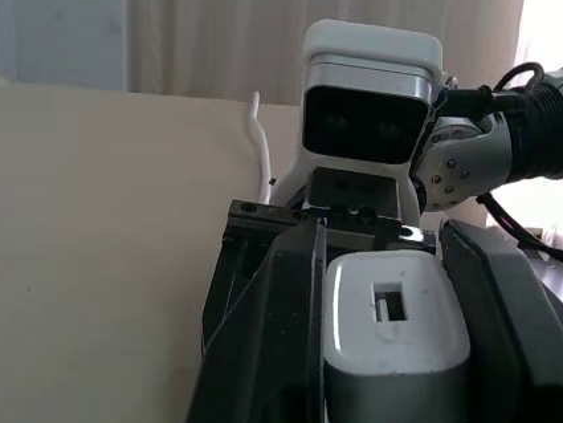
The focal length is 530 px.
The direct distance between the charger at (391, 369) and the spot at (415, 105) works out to 5 in.
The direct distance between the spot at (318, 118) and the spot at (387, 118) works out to 1 in.
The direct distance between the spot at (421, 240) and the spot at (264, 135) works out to 13 in.
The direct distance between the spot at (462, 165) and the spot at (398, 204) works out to 4 in.
